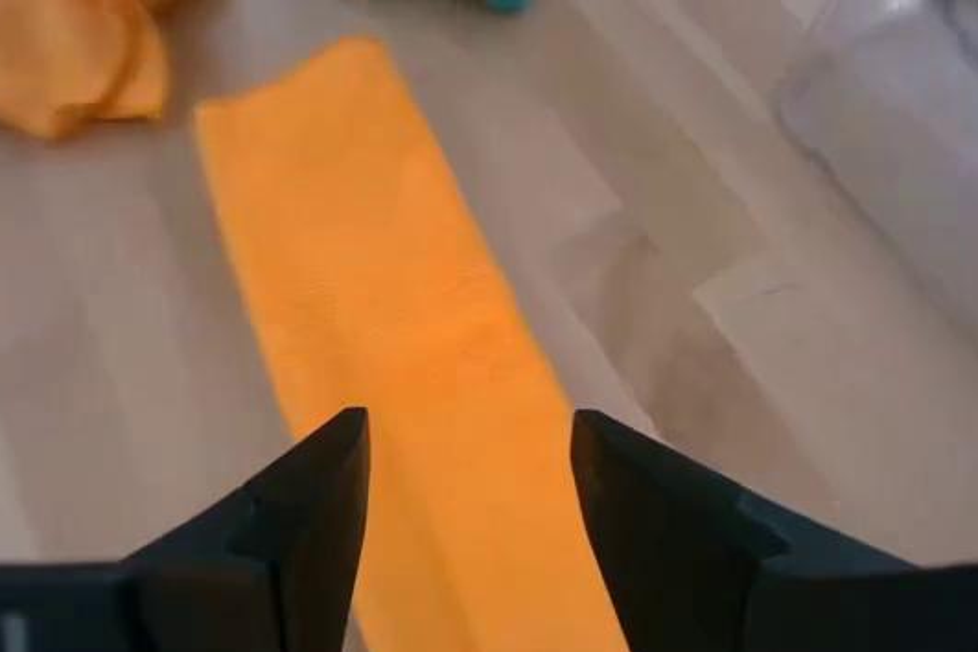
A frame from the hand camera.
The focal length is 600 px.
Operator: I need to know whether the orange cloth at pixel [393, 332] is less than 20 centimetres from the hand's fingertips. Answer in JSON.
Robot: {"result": true}
